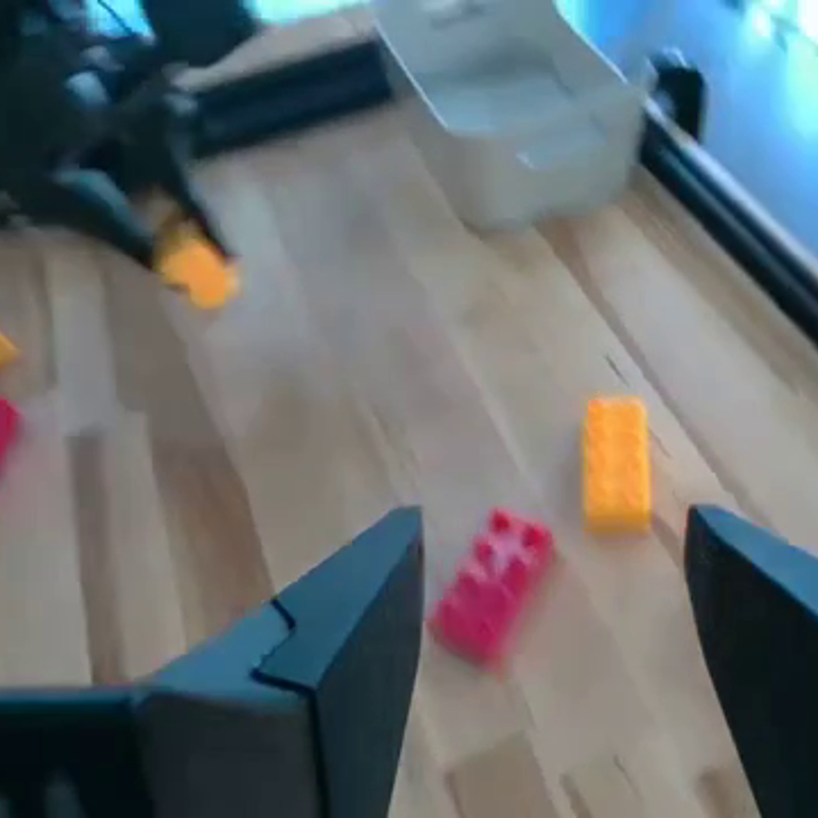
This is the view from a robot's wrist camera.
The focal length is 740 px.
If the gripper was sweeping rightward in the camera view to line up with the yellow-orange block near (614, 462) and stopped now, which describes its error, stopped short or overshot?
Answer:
stopped short
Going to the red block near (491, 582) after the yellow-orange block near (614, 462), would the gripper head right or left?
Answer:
left
